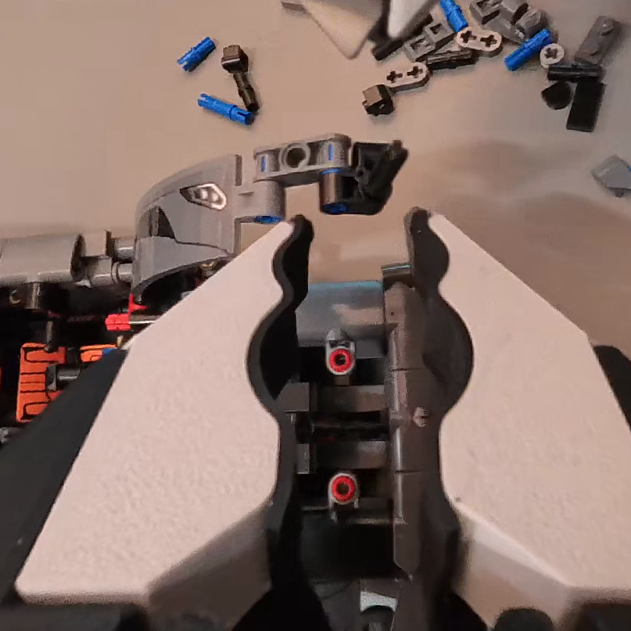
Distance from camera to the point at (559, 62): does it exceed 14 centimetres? Yep.
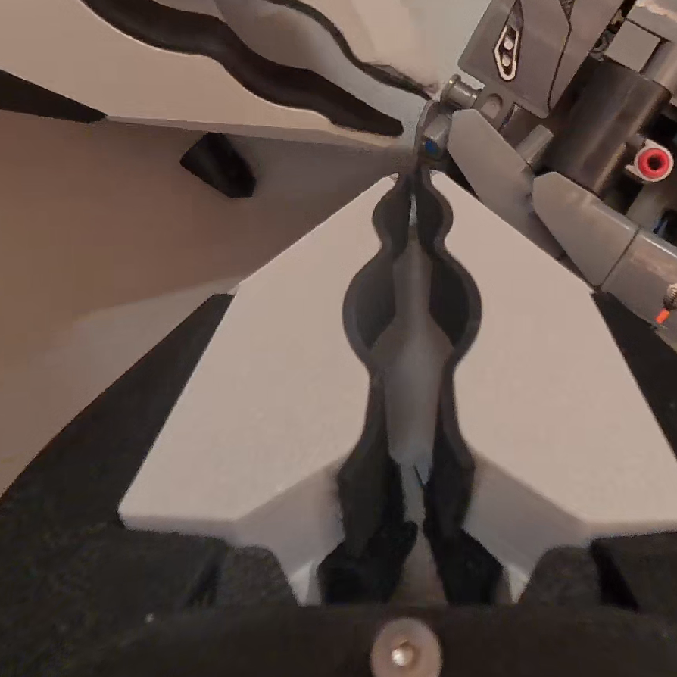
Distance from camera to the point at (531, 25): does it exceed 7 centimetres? Yep.
